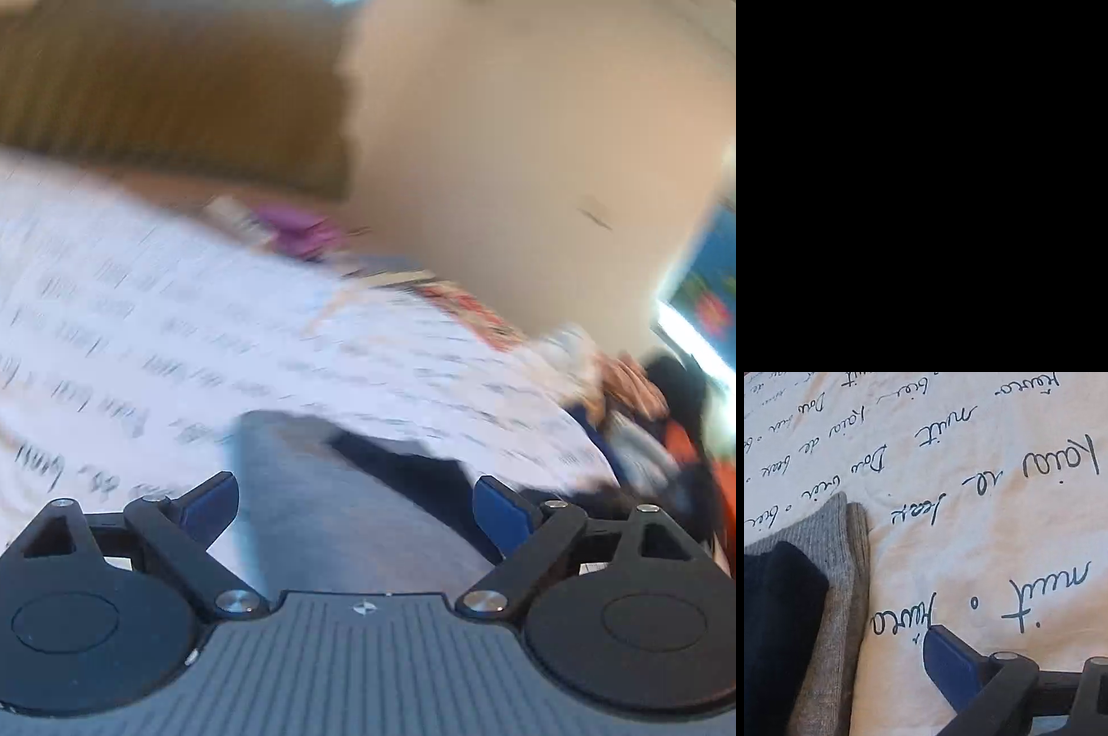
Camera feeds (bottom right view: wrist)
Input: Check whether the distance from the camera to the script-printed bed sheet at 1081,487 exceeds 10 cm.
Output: Yes
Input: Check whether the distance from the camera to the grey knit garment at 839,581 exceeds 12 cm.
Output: Yes
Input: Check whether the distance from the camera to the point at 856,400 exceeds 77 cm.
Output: No
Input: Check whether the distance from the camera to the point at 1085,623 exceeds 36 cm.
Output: No
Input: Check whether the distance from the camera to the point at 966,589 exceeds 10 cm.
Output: Yes
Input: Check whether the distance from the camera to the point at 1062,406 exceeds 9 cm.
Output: Yes
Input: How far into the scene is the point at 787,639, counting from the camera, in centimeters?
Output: 19.2 cm
